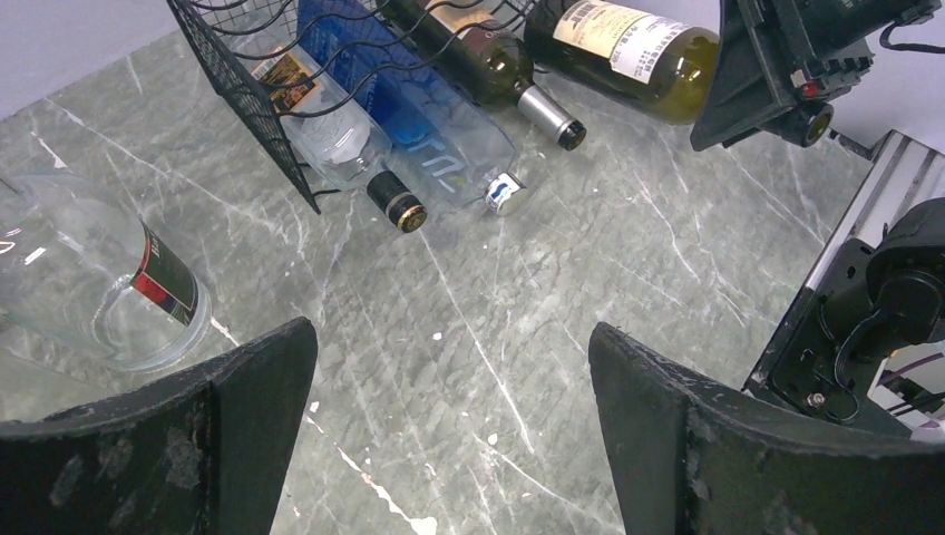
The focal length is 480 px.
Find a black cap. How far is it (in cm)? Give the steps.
Location: (401, 206)
Opposite edges: (374, 177), (419, 226)
Size in pixels = sqrt((419 - 374)**2 + (226 - 177)**2) = 67 px
Actual size ~ 5.6 cm
Depth = focal length * actual size / size in pixels = 480 * 5.6 / 67 = 40.1 cm
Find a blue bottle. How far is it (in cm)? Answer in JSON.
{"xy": [454, 144], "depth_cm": 40.2}
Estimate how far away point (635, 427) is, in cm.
10.9
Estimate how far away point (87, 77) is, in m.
0.51
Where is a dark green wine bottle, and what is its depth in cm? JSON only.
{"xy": [487, 61], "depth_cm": 47.0}
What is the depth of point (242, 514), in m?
0.10
